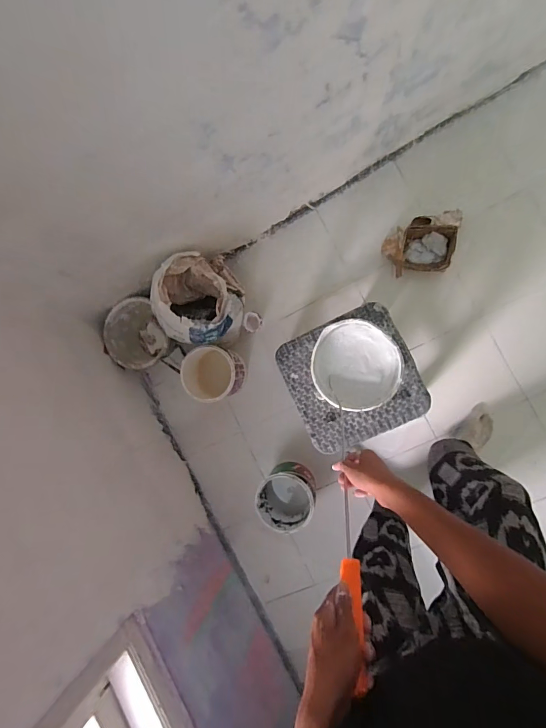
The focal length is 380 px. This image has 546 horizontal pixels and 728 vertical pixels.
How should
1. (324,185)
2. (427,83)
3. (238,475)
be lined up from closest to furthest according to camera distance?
(427,83) < (324,185) < (238,475)

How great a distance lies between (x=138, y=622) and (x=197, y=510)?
45.3 centimetres

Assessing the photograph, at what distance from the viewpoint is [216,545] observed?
4.131 feet

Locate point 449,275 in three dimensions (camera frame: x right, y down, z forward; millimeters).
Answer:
(585, -294, 1281)

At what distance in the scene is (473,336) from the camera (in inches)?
50.49

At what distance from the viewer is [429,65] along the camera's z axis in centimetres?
97.2

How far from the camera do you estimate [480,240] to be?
1.238 m

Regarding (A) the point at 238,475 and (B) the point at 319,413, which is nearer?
(B) the point at 319,413

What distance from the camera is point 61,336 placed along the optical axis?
109.6cm

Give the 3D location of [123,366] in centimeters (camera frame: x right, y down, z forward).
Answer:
(-53.7, 0.9, 135.4)

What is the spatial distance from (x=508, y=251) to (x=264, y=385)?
91.6cm

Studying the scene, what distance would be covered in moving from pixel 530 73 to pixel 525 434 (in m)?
1.176

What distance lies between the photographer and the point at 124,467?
1124 mm

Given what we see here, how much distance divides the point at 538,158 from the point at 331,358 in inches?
39.22

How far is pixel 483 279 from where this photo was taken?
1253 mm

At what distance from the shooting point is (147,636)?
894 mm

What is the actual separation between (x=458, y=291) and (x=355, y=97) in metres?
0.679

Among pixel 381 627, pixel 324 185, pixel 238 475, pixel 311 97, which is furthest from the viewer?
pixel 238 475

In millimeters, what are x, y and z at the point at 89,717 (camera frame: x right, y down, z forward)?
(-380, 733, 774)

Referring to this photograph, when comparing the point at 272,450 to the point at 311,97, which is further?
the point at 272,450

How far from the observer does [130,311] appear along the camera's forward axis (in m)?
1.379

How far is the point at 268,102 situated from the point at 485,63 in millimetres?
725

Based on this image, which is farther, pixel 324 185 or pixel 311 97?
pixel 324 185
